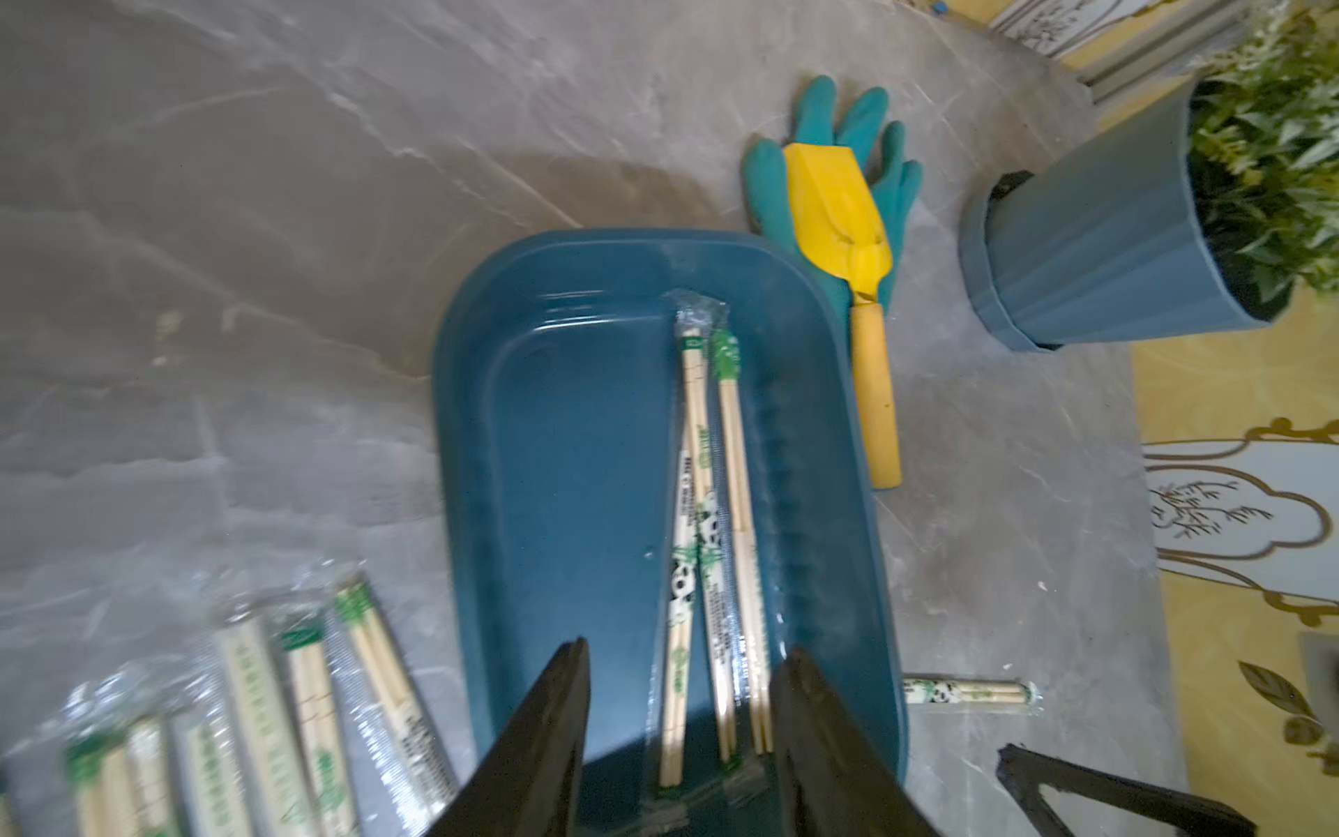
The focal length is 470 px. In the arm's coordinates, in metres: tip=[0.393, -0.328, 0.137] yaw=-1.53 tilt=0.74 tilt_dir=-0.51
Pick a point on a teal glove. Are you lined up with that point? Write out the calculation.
Teal glove: at (895, 190)
Spot straight below the gripper: (551, 569)
Offset right in the picture ≈ 0.202 m
Offset up in the picture ≈ 0.205 m
Picture right, in the arm's axes = (cos(yaw), sin(yaw)) = (cos(-1.53), sin(-1.53)) = (0.041, -0.999)
Picture up, in the arm's axes = (-sin(yaw), cos(yaw)) = (0.999, 0.041)
Move = offset right × picture right + offset up × picture up = 0.202 × (0.041, -0.999) + 0.205 × (0.999, 0.041) = (0.213, -0.193) m
Target = tip + move = (0.393, -0.328) + (0.213, -0.193) = (0.606, -0.521) m
Distance to move = √(0.213² + (-0.193)²) = 0.287 m
Lined up (within 0.02 m)? 0.287 ≥ 0.02, so no
